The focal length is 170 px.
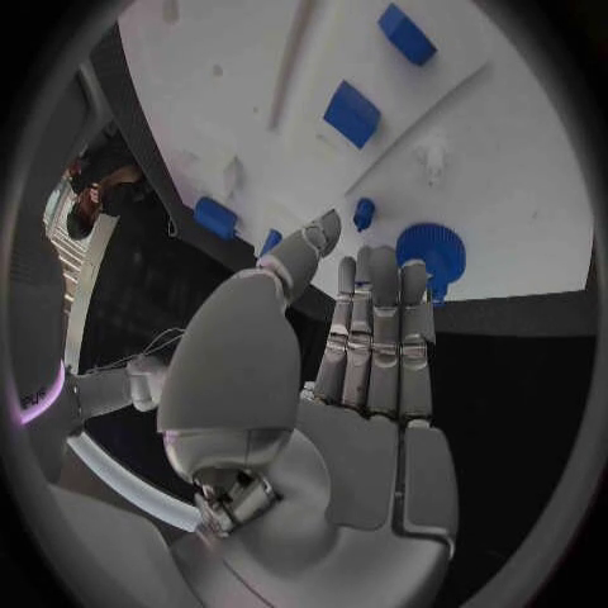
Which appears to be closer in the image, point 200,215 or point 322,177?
point 322,177

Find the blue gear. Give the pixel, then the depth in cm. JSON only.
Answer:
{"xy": [430, 257], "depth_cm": 10.8}

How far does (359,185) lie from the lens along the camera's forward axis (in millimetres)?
109

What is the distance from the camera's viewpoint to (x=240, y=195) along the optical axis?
0.593 feet

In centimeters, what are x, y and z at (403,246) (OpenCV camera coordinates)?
(7.9, -3.7, 12.4)

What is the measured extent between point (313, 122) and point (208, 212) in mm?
190

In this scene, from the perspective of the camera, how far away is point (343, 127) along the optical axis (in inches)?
2.29

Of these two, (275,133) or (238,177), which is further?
(238,177)

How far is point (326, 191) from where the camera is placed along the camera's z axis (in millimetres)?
125

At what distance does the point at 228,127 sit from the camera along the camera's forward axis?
0.100m

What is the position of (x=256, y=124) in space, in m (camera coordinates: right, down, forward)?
(-0.035, -0.100, 0.093)

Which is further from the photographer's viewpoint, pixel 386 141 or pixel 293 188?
pixel 293 188

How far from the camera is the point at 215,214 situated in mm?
208

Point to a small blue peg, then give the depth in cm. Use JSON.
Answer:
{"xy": [364, 213], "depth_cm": 11.3}

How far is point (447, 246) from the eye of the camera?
95 mm

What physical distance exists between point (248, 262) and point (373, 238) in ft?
1.192

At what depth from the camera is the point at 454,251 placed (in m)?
0.094

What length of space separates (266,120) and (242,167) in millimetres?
66

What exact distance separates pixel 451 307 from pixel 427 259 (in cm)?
12.9
